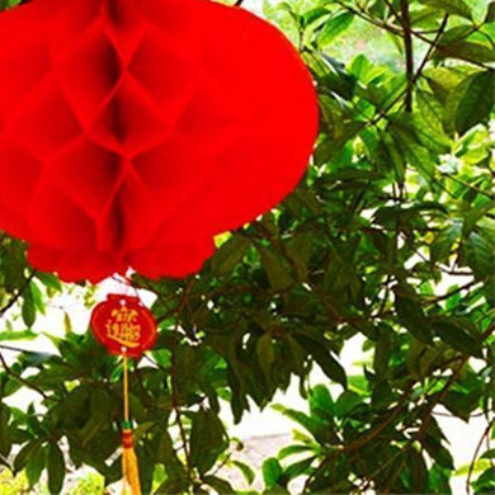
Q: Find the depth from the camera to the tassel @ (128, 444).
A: 134.9 centimetres
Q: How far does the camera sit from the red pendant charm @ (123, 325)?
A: 127.4 centimetres
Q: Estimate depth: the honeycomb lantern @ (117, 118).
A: 104.6 centimetres
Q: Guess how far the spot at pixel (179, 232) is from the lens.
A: 106.6 centimetres
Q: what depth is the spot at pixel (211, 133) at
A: 104.3 centimetres
